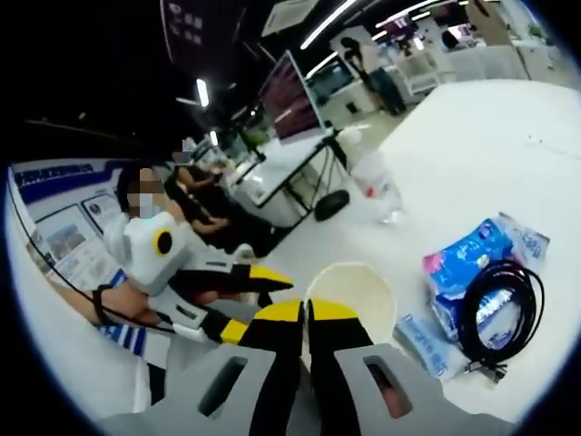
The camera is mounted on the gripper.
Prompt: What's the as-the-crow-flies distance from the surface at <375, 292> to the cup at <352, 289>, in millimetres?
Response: About 18 mm, straight-line.

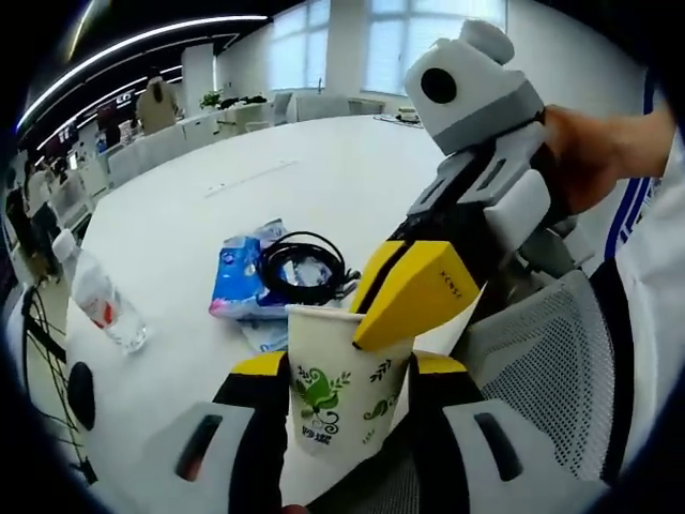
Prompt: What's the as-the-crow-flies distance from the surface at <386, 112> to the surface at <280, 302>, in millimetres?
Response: About 2830 mm, straight-line.

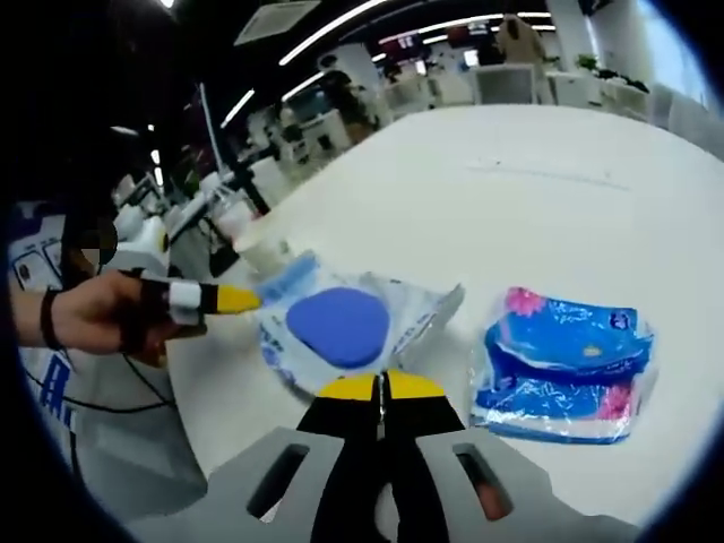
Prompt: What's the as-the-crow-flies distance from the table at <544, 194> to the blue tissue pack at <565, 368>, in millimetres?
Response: About 237 mm, straight-line.

